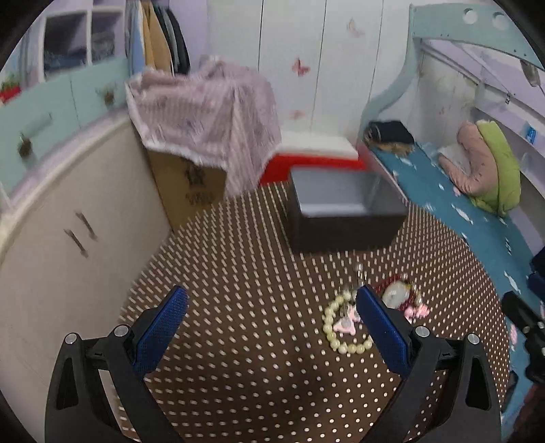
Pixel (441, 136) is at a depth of 129.7 cm.
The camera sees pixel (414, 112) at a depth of 121.5 cm.
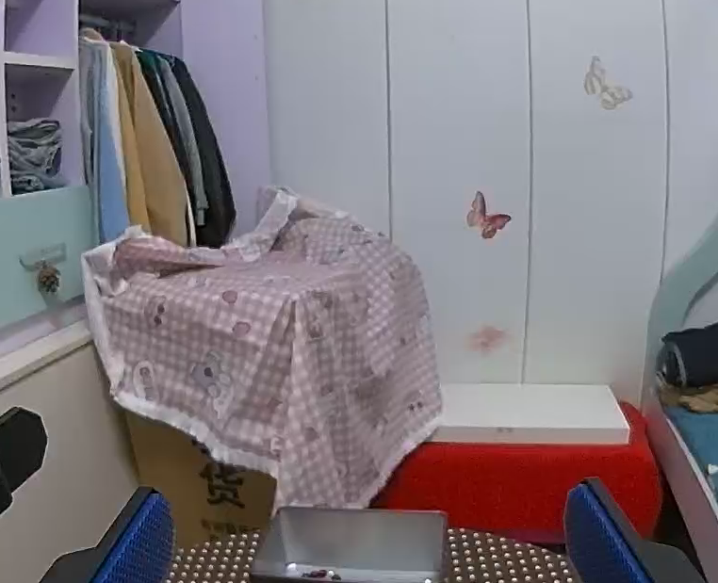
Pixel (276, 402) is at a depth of 100.4 cm.
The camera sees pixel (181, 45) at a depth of 159.5 cm.
